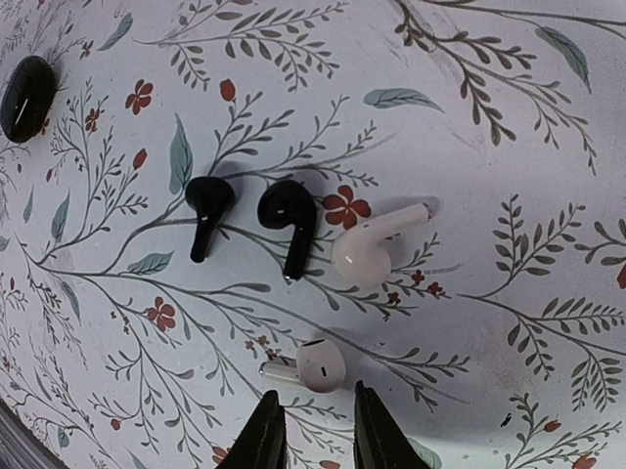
Of the two, the spot at pixel (240, 272) and the spot at pixel (514, 143), which is closest to the camera? Format: JSON
Answer: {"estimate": "spot at pixel (514, 143)"}
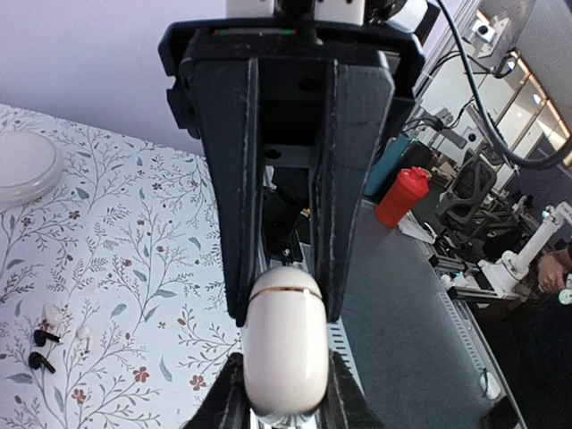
Of the two, the spot at pixel (119, 53) and the spot at pixel (88, 202), which is closest to the camera? Format: JSON
Answer: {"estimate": "spot at pixel (88, 202)"}
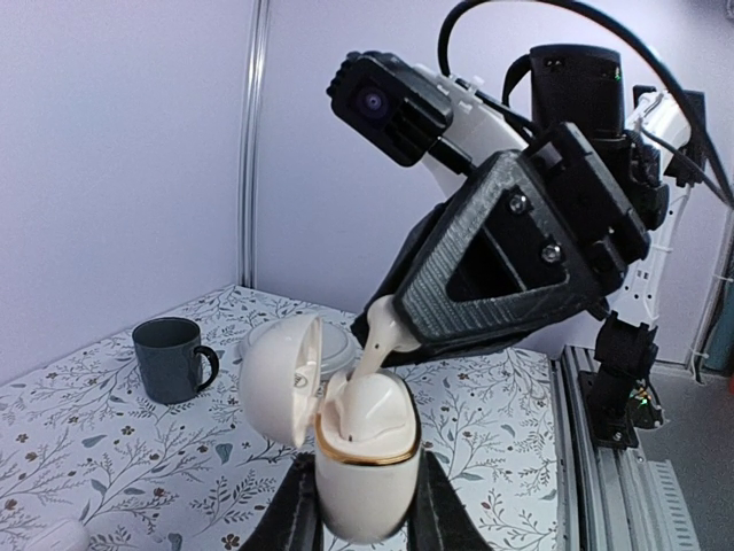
Of the two, the spot at pixel (621, 404) and the spot at pixel (122, 209), which is closest to the camera? Format: JSON
Answer: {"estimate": "spot at pixel (621, 404)"}
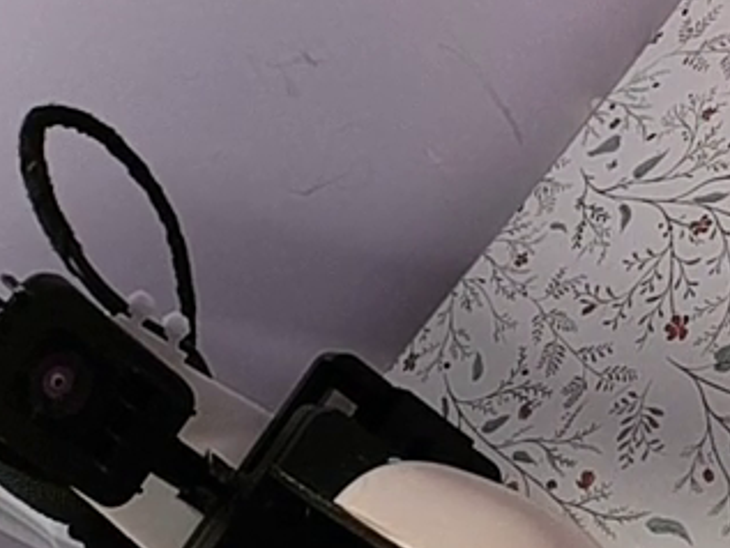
Of the two, the spot at pixel (560, 226) and the spot at pixel (293, 316), which is closest to the camera? Format: JSON
Answer: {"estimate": "spot at pixel (560, 226)"}
